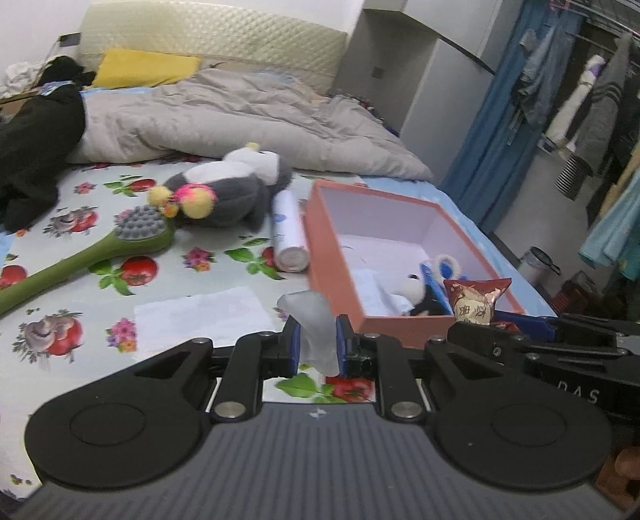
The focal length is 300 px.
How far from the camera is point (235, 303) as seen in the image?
42.7 cm

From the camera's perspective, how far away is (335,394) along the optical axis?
353 millimetres

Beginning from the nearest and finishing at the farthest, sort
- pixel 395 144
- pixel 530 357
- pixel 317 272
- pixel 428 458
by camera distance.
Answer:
pixel 428 458, pixel 530 357, pixel 317 272, pixel 395 144

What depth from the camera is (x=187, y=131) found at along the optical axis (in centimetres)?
66.2

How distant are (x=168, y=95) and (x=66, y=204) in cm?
76.8

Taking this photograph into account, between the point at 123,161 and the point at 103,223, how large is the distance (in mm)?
258

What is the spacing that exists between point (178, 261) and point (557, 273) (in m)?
2.355

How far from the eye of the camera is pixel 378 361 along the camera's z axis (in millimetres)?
85

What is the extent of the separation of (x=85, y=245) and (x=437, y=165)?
2539 mm

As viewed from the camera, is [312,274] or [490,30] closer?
[312,274]

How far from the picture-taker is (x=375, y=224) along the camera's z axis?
2.147ft

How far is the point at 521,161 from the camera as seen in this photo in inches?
73.73

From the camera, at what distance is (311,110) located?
104.2 cm

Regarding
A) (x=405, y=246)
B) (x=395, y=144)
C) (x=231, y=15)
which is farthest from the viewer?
(x=231, y=15)

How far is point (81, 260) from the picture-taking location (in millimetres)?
358

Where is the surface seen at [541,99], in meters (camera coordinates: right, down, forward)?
(1.118, -0.767, 1.040)

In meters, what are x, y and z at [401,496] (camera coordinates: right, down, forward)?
(0.013, 0.040, 0.035)

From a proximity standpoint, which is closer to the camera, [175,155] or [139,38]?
[175,155]

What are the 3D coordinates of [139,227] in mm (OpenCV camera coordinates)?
(-294, -40, 425)

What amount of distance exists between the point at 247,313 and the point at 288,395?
13.8cm

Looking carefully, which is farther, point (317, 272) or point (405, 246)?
point (405, 246)

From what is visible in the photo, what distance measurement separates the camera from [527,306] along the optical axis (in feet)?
2.145

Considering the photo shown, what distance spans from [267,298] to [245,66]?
1.788 m
